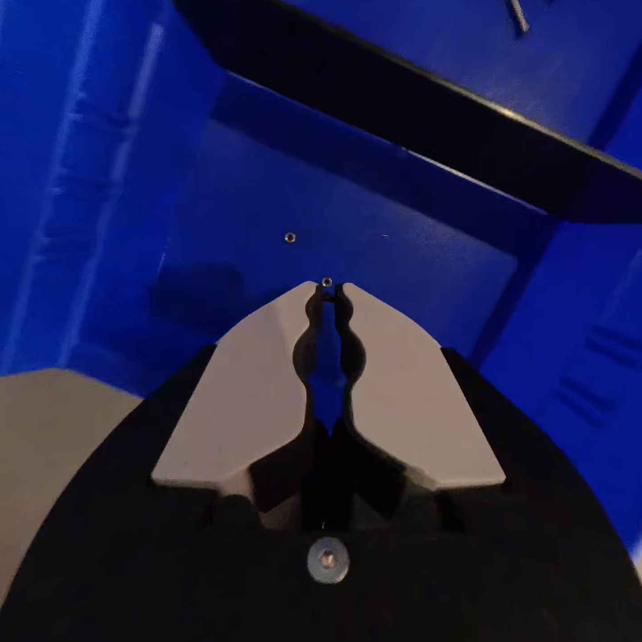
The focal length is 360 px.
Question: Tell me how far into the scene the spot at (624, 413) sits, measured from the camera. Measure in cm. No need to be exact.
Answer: 12 cm

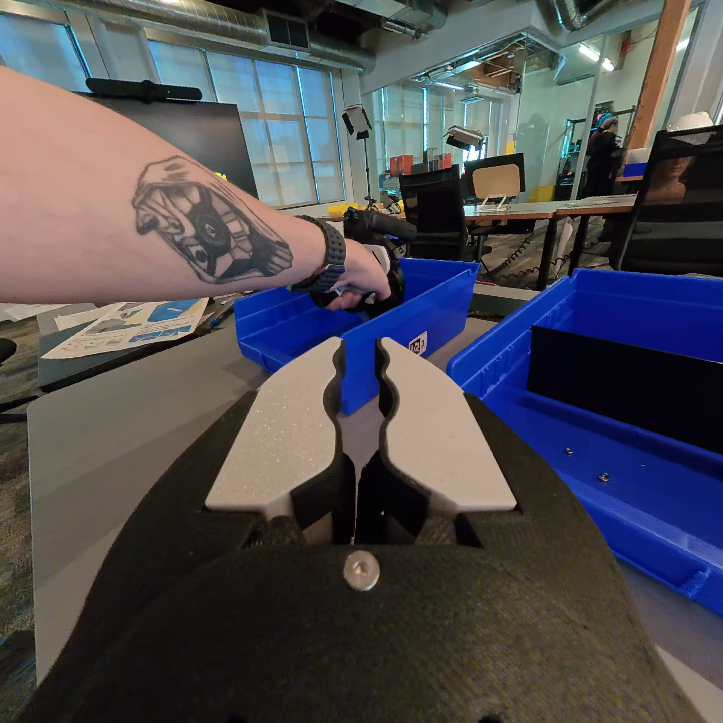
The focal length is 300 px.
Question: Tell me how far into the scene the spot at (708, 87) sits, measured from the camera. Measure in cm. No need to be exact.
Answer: 385 cm

